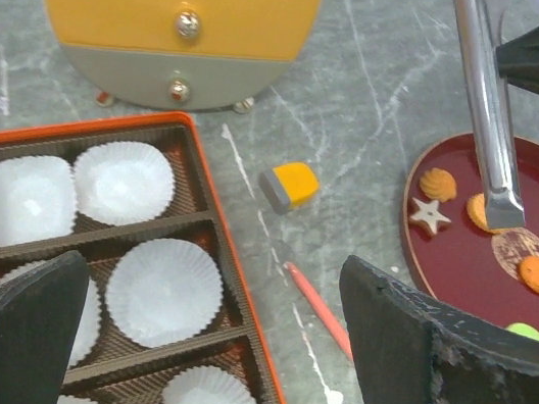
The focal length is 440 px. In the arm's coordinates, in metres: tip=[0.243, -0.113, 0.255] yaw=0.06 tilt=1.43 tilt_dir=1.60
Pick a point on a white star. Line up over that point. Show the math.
White star: pixel (427, 216)
Where the gripper would land: (164, 380)
Offset right in the picture: about 0.262 m
Offset up in the picture: about 0.172 m
Picture right, in the arm's axes = (cos(yaw), sin(yaw)) = (cos(0.06), sin(0.06)) = (0.998, 0.060)
Picture up, in the arm's axes = (-sin(yaw), cos(yaw)) = (-0.060, 0.998)
Move = offset right * picture right + offset up * picture up = 0.262 * (0.998, 0.060) + 0.172 * (-0.060, 0.998) = (0.251, 0.187) m
Target = tip + move = (0.243, -0.113) + (0.251, 0.187) = (0.494, 0.074) m
Length of the move = sqrt(0.251^2 + 0.187^2) = 0.313 m
Lined up before moving (within 0.02 m)? 0.313 >= 0.02, so no
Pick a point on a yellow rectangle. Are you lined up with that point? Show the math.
Yellow rectangle: pixel (114, 6)
Where the gripper would land: (164, 380)
Offset right in the picture: about -0.070 m
Offset up in the picture: about 0.261 m
Picture right, in the arm's axes = (cos(yaw), sin(yaw)) = (cos(0.06), sin(0.06)) = (0.998, 0.060)
Picture up, in the arm's axes = (-sin(yaw), cos(yaw)) = (-0.060, 0.998)
Move = offset right * picture right + offset up * picture up = -0.070 * (0.998, 0.060) + 0.261 * (-0.060, 0.998) = (-0.086, 0.256) m
Target = tip + move = (0.243, -0.113) + (-0.086, 0.256) = (0.157, 0.143) m
Length of the move = sqrt((-0.086)^2 + 0.256^2) = 0.270 m
Lined up (within 0.02 m)? 0.270 >= 0.02, so no
